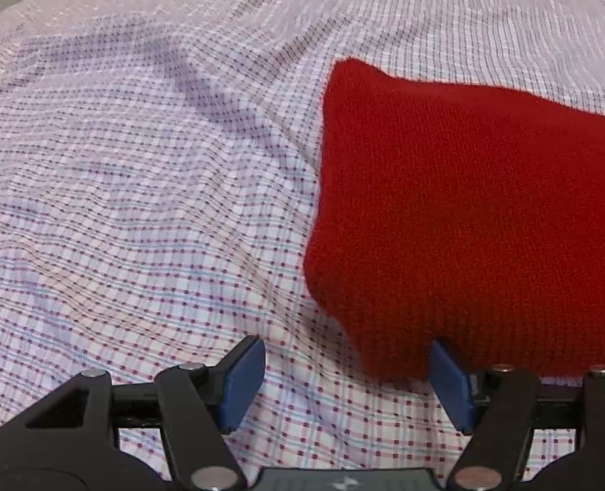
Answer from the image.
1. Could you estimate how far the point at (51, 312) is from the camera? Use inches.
~7.9in
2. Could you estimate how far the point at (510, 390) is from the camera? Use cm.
~8.7cm
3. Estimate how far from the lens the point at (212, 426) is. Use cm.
~7.8cm
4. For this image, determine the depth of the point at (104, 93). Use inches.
~12.5in
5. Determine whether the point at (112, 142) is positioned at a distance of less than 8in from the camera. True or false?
false
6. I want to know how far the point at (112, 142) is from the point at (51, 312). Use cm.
~13.5cm
